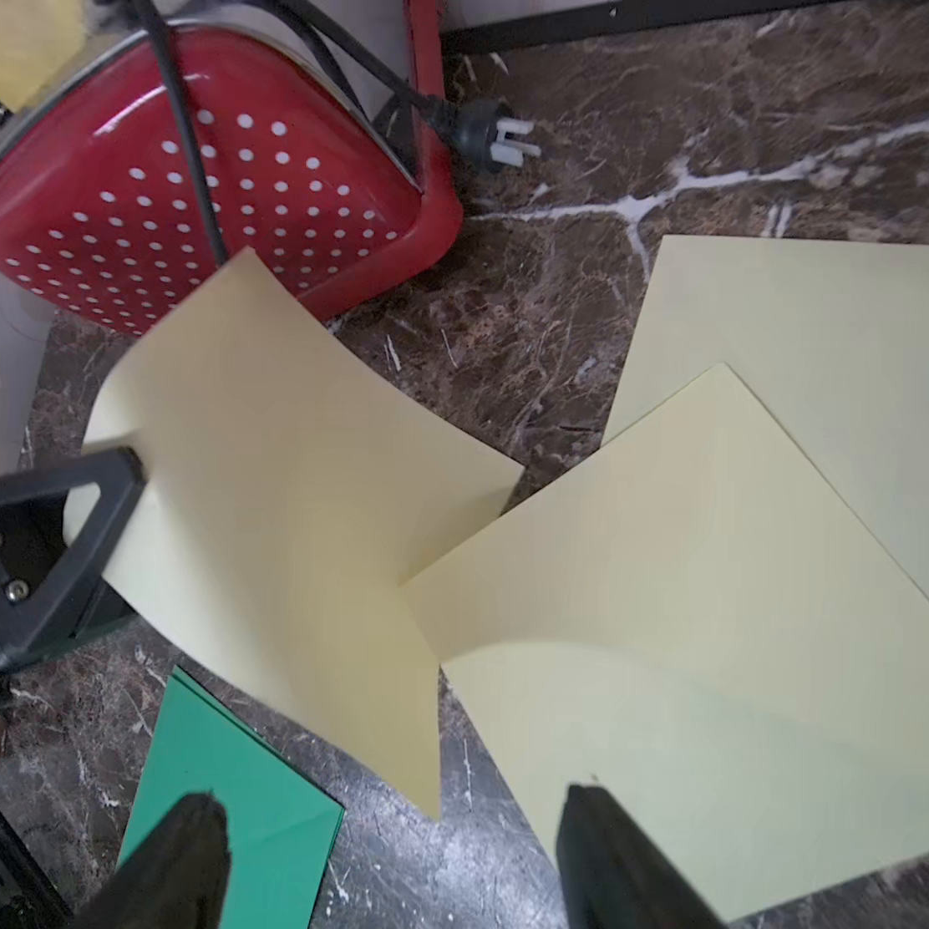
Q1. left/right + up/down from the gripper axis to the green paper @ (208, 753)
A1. Shift 14.2 cm left and 26.8 cm down.

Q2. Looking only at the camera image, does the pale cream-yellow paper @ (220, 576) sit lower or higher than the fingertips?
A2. In the camera image, the pale cream-yellow paper @ (220, 576) appears higher than the fingertips.

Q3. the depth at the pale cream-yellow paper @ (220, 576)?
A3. 19.5 cm from the camera.

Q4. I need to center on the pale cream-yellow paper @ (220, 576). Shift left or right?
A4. Hmm, left.

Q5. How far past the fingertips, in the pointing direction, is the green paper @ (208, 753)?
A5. Still 24.0 cm.

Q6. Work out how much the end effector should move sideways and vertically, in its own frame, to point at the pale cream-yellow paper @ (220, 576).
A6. Shift 6.0 cm left and 2.2 cm down.

